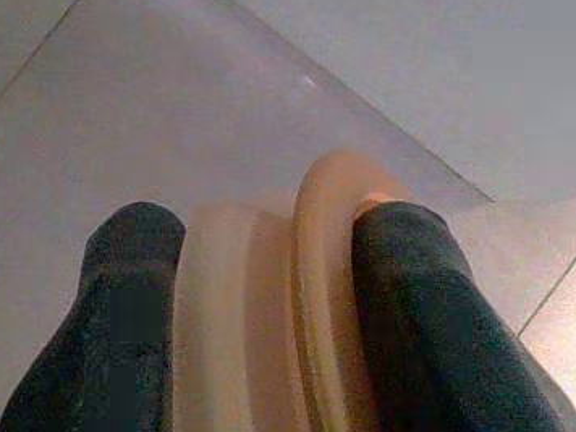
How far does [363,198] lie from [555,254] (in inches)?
26.52

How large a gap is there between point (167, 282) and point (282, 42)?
65.6 centimetres

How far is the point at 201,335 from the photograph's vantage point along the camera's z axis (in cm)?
6.9

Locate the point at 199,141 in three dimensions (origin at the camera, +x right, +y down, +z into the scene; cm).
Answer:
(-9.4, -7.9, 69.1)

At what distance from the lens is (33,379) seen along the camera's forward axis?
0.061 meters

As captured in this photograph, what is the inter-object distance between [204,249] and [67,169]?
64.3 cm

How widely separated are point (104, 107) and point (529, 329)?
1.647ft

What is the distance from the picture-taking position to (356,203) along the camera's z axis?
9.5cm

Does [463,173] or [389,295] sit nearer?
[389,295]

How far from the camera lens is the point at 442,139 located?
0.678m

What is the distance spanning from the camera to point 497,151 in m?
0.628

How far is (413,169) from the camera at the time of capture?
710 millimetres

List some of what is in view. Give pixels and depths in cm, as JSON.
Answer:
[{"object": "round yellow-lidded container", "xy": [261, 424], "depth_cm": 6.4}]

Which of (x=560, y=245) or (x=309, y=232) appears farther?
(x=560, y=245)

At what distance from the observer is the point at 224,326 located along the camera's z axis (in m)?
0.070

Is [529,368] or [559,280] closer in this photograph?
[529,368]

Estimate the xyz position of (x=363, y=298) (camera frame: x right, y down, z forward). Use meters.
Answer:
(0.008, 0.009, 0.077)

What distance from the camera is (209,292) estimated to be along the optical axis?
7.3 centimetres
